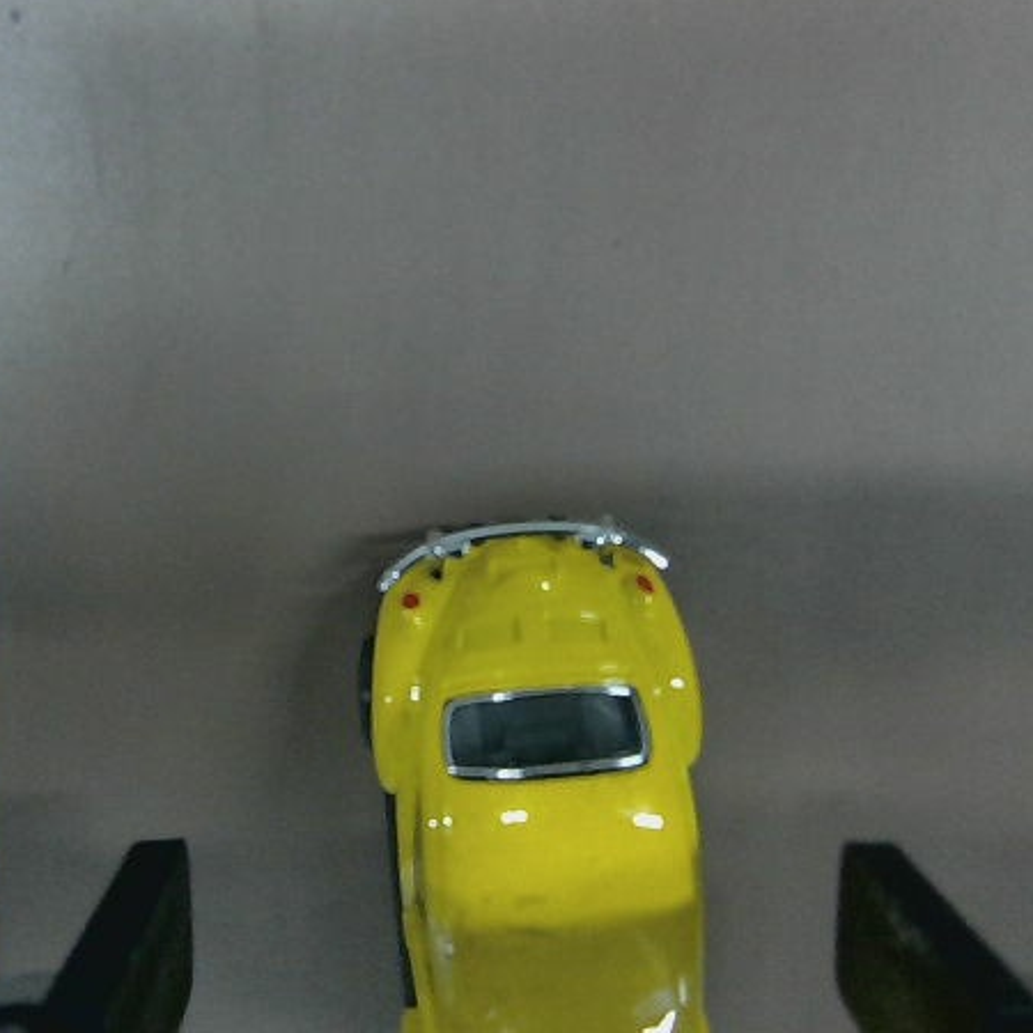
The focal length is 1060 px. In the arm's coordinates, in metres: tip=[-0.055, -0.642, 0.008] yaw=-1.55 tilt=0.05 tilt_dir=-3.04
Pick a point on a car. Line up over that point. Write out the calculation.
Car: pixel (531, 698)
Where the gripper would land: (503, 867)
Error right in the image ≈ 0.003 m
Error up in the image ≈ 0.033 m
Image right, in the arm's axes = (cos(yaw), sin(yaw)) = (cos(-1.55), sin(-1.55)) = (0.021, -1.000)
Image up, in the arm's axes = (-sin(yaw), cos(yaw)) = (1.000, 0.021)
Move = error right × image right + error up × image up = 0.003 × (0.021, -1.000) + 0.033 × (1.000, 0.021) = (0.033, -0.002) m
Target = tip + move = (-0.055, -0.642) + (0.033, -0.002) = (-0.022, -0.644) m
Distance to move = √(0.033² + (-0.002)²) = 0.033 m
Already lined up (within 0.02 m)? 0.033 ≥ 0.02, so no
